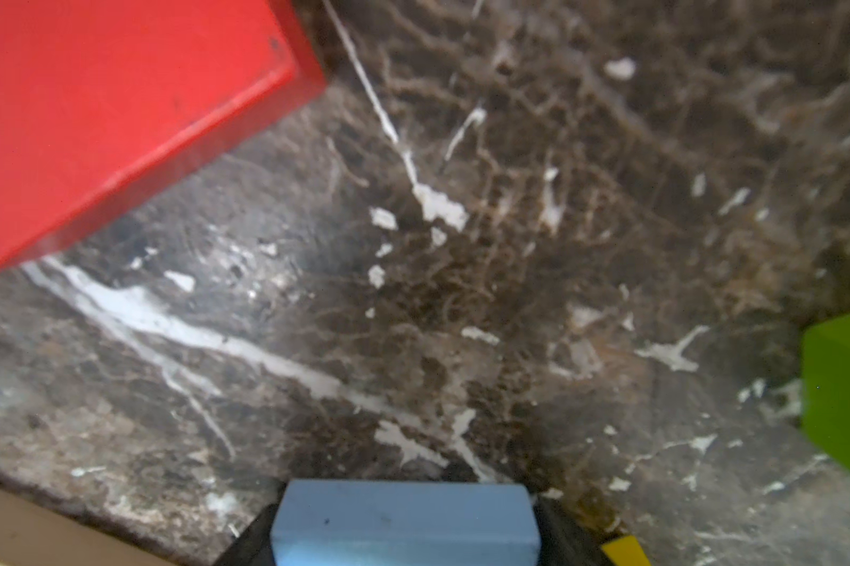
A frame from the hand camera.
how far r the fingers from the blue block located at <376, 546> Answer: 0.7 inches
